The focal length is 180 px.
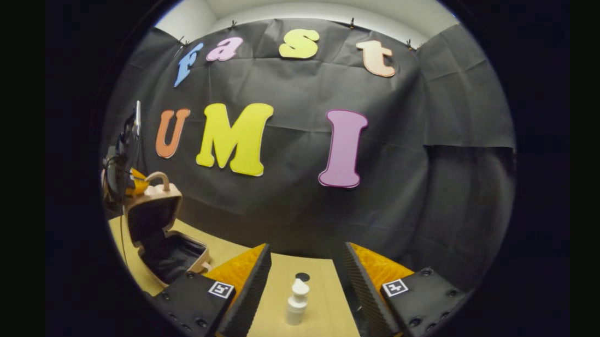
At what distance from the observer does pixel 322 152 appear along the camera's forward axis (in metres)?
0.65

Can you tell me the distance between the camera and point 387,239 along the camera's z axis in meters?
0.67

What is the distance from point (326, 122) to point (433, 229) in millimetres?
688

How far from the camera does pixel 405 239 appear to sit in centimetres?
67.7

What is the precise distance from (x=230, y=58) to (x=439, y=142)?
105.1cm

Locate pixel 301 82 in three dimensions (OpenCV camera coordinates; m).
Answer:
(0.006, -0.396, 0.647)

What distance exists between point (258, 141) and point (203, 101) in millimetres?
370

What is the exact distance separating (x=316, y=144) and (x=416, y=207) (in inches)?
21.64

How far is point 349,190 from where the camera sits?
26.06 inches

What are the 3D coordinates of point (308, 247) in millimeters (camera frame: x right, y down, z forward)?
(35, 378, 690)

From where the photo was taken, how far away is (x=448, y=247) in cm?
47.0

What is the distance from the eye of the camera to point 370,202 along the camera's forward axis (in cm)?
66.6

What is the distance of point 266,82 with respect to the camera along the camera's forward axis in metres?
0.65

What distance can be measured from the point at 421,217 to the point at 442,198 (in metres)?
0.15

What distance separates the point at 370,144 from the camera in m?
0.65

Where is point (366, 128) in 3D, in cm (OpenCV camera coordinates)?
(25.2, -17.7, 64.3)

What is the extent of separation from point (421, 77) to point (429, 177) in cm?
58.4

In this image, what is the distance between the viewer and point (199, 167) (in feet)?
2.26
